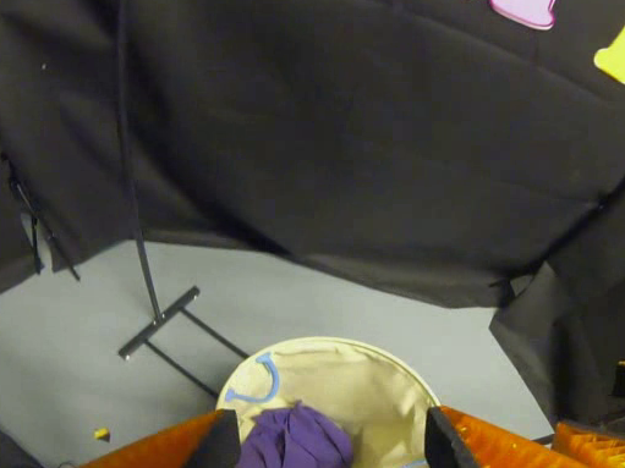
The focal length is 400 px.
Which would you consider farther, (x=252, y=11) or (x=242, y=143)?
(x=242, y=143)

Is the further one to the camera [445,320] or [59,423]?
[445,320]

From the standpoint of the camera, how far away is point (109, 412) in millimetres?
840

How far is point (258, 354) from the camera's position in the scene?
2.131 feet

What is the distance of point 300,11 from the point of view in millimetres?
590

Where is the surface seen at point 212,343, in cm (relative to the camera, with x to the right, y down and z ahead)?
(-28.3, 34.7, 102.9)

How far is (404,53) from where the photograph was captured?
0.65m

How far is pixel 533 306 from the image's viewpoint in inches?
44.24

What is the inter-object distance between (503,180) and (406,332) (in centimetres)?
59.5

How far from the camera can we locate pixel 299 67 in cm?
68.3

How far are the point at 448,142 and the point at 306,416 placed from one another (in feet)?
2.58

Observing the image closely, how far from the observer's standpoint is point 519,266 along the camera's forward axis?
111.4 cm

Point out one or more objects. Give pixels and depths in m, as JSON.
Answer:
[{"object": "floor", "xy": [66, 363], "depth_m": 0.910}, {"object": "laundry hamper", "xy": [395, 387], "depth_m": 0.744}]

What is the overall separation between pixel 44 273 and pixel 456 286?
1376 millimetres

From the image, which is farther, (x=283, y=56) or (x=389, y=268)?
(x=389, y=268)

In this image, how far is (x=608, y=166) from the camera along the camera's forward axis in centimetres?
75.6

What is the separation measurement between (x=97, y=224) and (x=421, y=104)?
3.082 ft

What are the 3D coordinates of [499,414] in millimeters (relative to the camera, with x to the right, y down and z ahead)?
(560, 626, 971)
